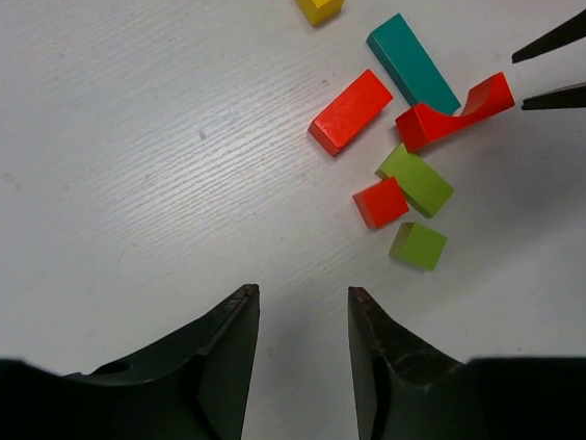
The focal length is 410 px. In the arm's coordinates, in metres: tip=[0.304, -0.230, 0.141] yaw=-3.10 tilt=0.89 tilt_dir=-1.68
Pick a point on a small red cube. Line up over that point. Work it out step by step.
Small red cube: pixel (380, 203)
Going straight down, the gripper lands at: (275, 272)
Gap right in the image ~ 0.065 m
Gap up in the image ~ 0.044 m
Image right, in the arm's axes = (cos(yaw), sin(yaw)) = (cos(-3.10), sin(-3.10)) = (-0.999, -0.042)
Image up, in the arm's axes = (-sin(yaw), cos(yaw)) = (0.042, -0.999)
Move = gap right * image right + gap up * image up = 0.065 * (-0.999, -0.042) + 0.044 * (0.042, -0.999) = (-0.063, -0.047) m
Target = tip + move = (0.304, -0.230) + (-0.063, -0.047) = (0.241, -0.277) m
Length of the move = sqrt((-0.063)**2 + (-0.047)**2) = 0.079 m
Already lined up (within 0.02 m)? 0.079 >= 0.02, so no
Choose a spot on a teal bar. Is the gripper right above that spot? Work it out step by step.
Teal bar: pixel (392, 42)
Going straight down, the gripper lands at: (275, 272)
Gap right in the image ~ 0.076 m
Gap up in the image ~ 0.153 m
Image right, in the arm's axes = (cos(yaw), sin(yaw)) = (cos(-3.10), sin(-3.10)) = (-0.999, -0.042)
Image up, in the arm's axes = (-sin(yaw), cos(yaw)) = (0.042, -0.999)
Move = gap right * image right + gap up * image up = 0.076 * (-0.999, -0.042) + 0.153 * (0.042, -0.999) = (-0.069, -0.156) m
Target = tip + move = (0.304, -0.230) + (-0.069, -0.156) = (0.235, -0.386) m
Length of the move = sqrt((-0.069)**2 + (-0.156)**2) = 0.171 m
Lined up (within 0.02 m)? 0.171 >= 0.02, so no
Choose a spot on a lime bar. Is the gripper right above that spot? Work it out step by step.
Lime bar: pixel (418, 246)
Going straight down, the gripper lands at: (275, 272)
Gap right in the image ~ 0.091 m
Gap up in the image ~ 0.017 m
Image right, in the arm's axes = (cos(yaw), sin(yaw)) = (cos(-3.10), sin(-3.10)) = (-0.999, -0.042)
Image up, in the arm's axes = (-sin(yaw), cos(yaw)) = (0.042, -0.999)
Move = gap right * image right + gap up * image up = 0.091 * (-0.999, -0.042) + 0.017 * (0.042, -0.999) = (-0.090, -0.021) m
Target = tip + move = (0.304, -0.230) + (-0.090, -0.021) = (0.214, -0.251) m
Length of the move = sqrt((-0.090)**2 + (-0.021)**2) = 0.092 m
Lined up (within 0.02 m)? 0.092 >= 0.02, so no
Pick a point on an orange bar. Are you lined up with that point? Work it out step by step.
Orange bar: pixel (360, 104)
Going straight down, the gripper lands at: (275, 272)
Gap right in the image ~ 0.051 m
Gap up in the image ~ 0.106 m
Image right, in the arm's axes = (cos(yaw), sin(yaw)) = (cos(-3.10), sin(-3.10)) = (-0.999, -0.042)
Image up, in the arm's axes = (-sin(yaw), cos(yaw)) = (0.042, -0.999)
Move = gap right * image right + gap up * image up = 0.051 * (-0.999, -0.042) + 0.106 * (0.042, -0.999) = (-0.046, -0.108) m
Target = tip + move = (0.304, -0.230) + (-0.046, -0.108) = (0.258, -0.338) m
Length of the move = sqrt((-0.046)**2 + (-0.108)**2) = 0.117 m
Lined up (within 0.02 m)? 0.117 >= 0.02, so no
